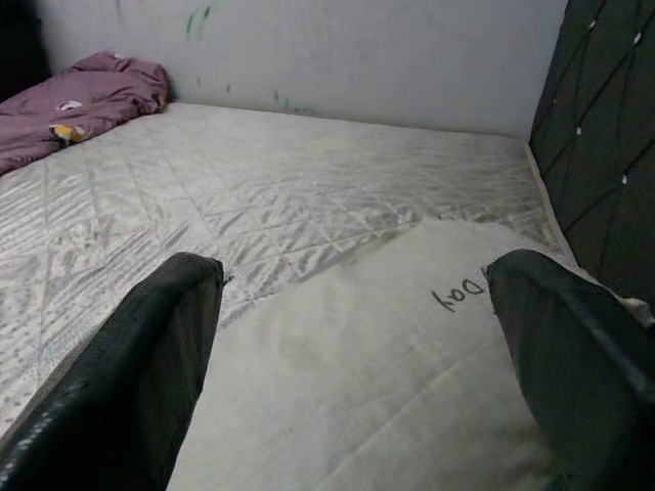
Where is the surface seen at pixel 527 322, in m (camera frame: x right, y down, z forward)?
(0.042, 0.017, 0.087)

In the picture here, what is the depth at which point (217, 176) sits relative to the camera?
1001 mm

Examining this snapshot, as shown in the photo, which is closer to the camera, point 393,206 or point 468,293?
point 468,293

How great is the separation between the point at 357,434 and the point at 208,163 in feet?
2.952

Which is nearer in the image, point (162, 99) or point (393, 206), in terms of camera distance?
point (393, 206)

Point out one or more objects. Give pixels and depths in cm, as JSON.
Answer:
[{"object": "pillow", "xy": [389, 390], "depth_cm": 32.0}]

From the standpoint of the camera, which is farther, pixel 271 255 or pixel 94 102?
pixel 94 102

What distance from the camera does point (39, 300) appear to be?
637 millimetres

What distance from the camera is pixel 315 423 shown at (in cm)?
29.9

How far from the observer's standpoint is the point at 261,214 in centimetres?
85.4

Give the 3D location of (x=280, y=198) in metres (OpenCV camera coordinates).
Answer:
(-0.099, -0.091, 0.910)

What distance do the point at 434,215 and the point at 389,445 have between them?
0.626 metres

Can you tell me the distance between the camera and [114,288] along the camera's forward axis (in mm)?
657

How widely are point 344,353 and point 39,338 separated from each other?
46.7 cm

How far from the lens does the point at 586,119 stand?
776 mm

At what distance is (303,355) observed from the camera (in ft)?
1.147

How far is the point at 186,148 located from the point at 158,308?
3.804ft

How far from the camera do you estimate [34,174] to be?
100.8 centimetres
